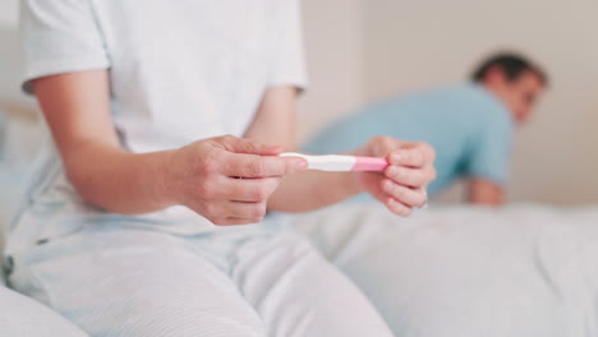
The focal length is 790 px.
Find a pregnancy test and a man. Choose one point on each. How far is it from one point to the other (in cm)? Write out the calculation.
Pregnancy test: at (340, 162), depth ≈ 100.1 cm
Man: at (454, 125), depth ≈ 219.3 cm
Gap in the image plane ≈ 39.5 cm
Depth gap = 219.3 - 100.1 = 119.2 cm
Total distance = √(gap in the image plane² + depth gap²) = √(39.5² + 119.2²) = 125.6 cm
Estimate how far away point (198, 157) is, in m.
0.922
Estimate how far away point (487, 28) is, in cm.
243.8
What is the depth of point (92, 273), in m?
1.015
